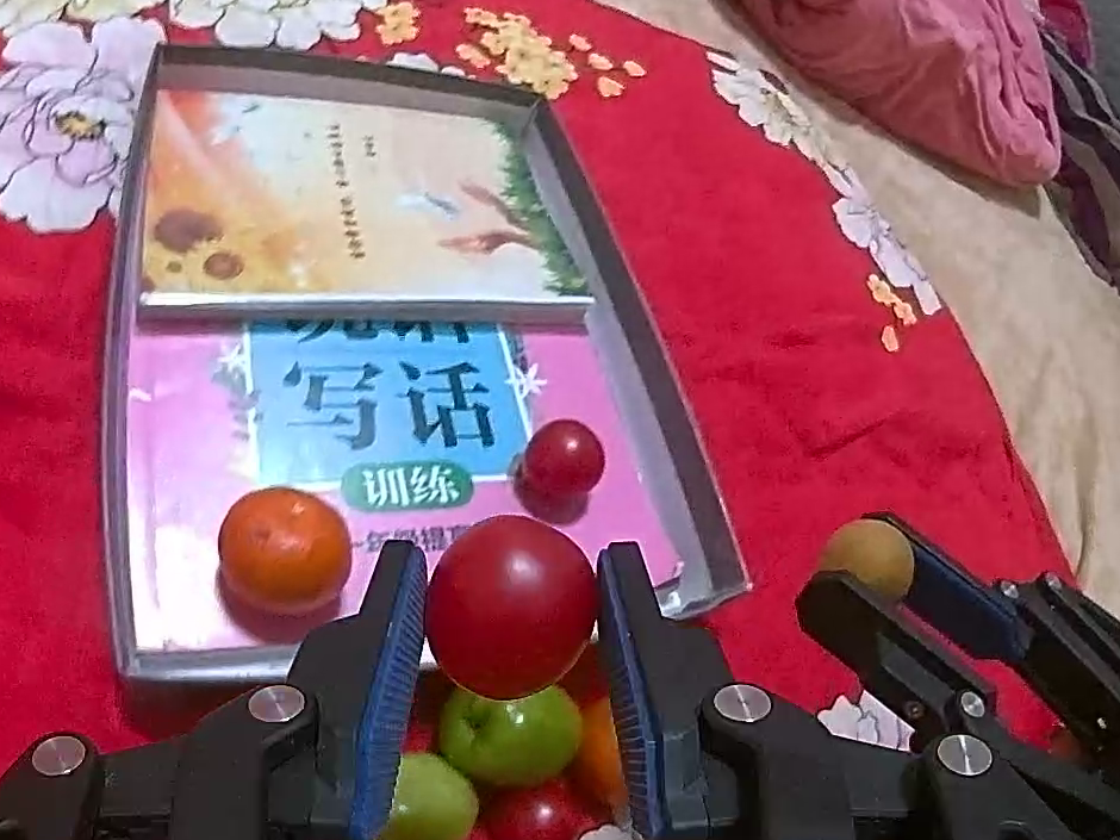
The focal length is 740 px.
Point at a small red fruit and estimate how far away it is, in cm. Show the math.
Pixel: (560, 462)
Opposite edges: (531, 437), (587, 493)
Span in pixels = sqrt((587 - 531)^2 + (493 - 437)^2) = 79 px
Actual span: about 3.1 cm
Distance = focal length * actual span / span in pixels = 740 * 3.1 / 79 = 29.0 cm
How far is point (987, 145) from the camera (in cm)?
71.4
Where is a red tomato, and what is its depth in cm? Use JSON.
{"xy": [512, 603], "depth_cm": 11.0}
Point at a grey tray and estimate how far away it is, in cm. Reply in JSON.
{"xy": [659, 369], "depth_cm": 32.4}
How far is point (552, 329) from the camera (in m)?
0.346
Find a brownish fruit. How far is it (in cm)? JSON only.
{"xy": [868, 558], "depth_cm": 15.8}
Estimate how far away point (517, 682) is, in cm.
11.3
